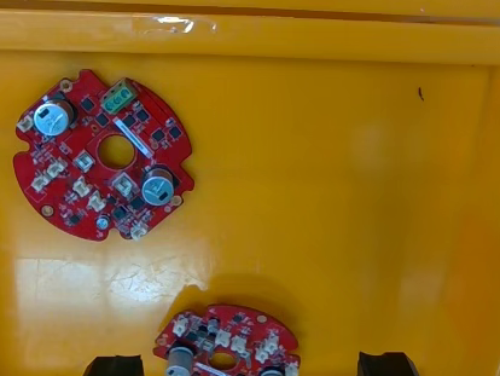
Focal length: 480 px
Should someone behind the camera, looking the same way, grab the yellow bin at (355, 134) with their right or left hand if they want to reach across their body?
Left

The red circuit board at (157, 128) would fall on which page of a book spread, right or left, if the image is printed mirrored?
Right

